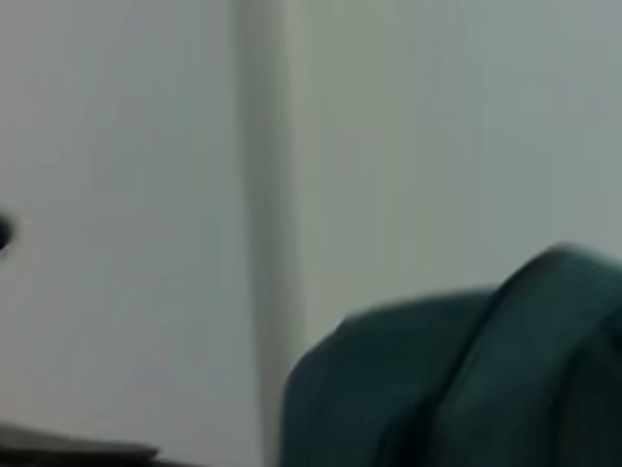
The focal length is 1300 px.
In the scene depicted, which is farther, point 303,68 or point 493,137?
point 303,68

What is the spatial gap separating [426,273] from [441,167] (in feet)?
0.317

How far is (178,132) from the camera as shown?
4.714ft

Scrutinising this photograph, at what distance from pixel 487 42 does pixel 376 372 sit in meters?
0.643

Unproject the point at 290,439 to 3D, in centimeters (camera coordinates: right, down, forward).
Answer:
(-0.6, 6.3, 40.3)

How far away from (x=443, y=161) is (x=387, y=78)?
0.382 ft

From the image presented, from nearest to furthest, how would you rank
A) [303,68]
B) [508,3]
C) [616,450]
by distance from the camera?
[616,450] < [508,3] < [303,68]

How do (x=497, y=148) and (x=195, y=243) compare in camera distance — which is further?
(x=195, y=243)

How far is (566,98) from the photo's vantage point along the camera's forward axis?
920 mm

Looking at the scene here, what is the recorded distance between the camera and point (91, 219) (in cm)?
141.9

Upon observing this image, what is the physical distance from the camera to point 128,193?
142.6cm

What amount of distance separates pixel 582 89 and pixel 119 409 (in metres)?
0.698

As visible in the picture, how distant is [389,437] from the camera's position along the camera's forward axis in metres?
0.379

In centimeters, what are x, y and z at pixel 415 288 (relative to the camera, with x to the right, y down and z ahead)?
(9.1, 4.8, 113.1)

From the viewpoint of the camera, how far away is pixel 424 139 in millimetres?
1101

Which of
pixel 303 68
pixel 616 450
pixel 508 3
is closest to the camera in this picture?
pixel 616 450

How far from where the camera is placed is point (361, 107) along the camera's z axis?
120.5 centimetres

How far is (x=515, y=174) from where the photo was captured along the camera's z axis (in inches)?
38.72

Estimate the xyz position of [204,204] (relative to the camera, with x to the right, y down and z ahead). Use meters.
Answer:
(-0.115, -0.032, 1.433)

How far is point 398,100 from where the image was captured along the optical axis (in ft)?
3.740

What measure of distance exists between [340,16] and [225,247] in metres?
0.320

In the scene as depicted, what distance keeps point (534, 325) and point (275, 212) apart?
101.8 cm

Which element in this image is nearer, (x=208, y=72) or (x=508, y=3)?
(x=508, y=3)
